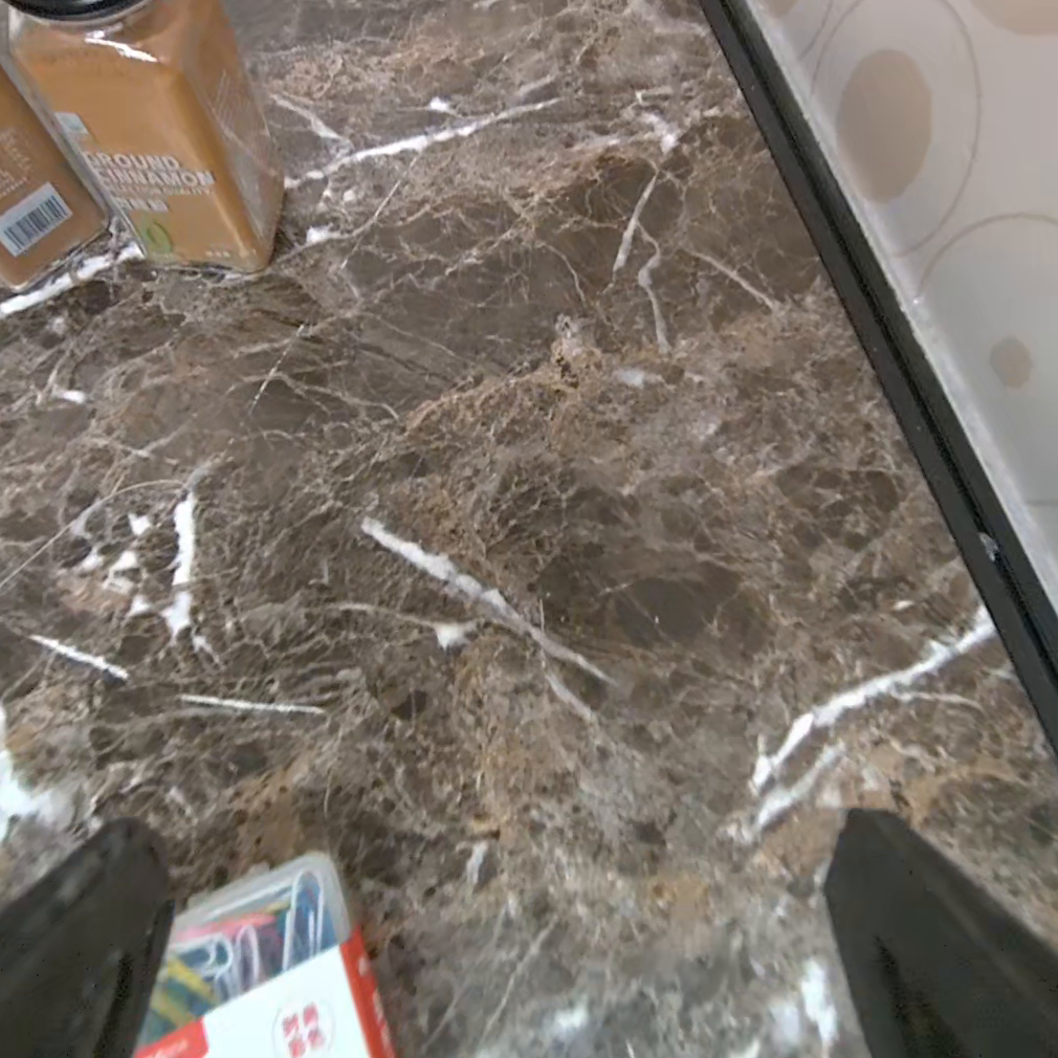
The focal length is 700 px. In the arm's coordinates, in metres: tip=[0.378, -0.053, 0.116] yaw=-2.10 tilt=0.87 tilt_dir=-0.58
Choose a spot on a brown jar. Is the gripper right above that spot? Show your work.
Brown jar: at (122, 39)
Spot straight below the gripper: (483, 815)
Error right in the image ≈ -0.089 m
Error up in the image ≈ 0.156 m
Image right, in the arm's axes = (cos(yaw), sin(yaw)) = (cos(-2.10), sin(-2.10)) = (-0.505, -0.863)
Image up, in the arm's axes = (-sin(yaw), cos(yaw)) = (0.863, -0.505)
Move = error right × image right + error up × image up = -0.089 × (-0.505, -0.863) + 0.156 × (0.863, -0.505) = (0.180, -0.002) m
New position = tip + move = (0.378, -0.053) + (0.180, -0.002) = (0.558, -0.055) m
Distance to move = √(0.180² + (-0.002)²) = 0.180 m
Lined up (within 0.02 m)? 0.180 ≥ 0.02, so no
